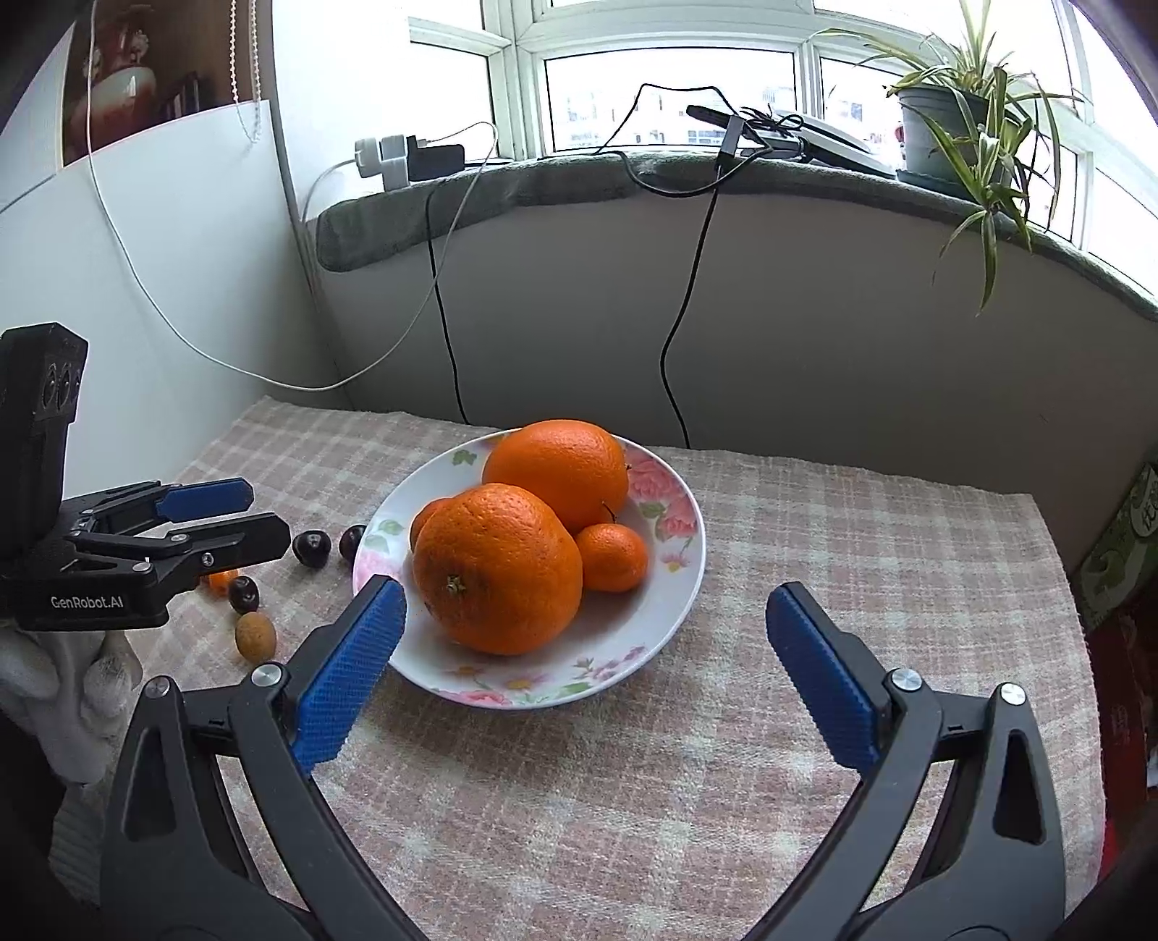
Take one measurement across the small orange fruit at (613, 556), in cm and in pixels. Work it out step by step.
Real size ~ 3.2 cm
Edges: (607, 523), (620, 591)
Size in the image = sqrt((620 - 607)**2 + (591 - 523)**2) = 69 px
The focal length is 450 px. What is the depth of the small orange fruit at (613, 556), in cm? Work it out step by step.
Distance = focal length * real size / size in the image = 450 * 3.2 / 69 = 20.9 cm
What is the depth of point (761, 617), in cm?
19.9
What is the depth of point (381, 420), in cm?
37.5
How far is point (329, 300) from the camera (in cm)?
50.6
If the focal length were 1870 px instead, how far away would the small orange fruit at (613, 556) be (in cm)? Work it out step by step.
Distance = focal length * real size / size in the image = 1870 * 3.2 / 69 = 86.7 cm
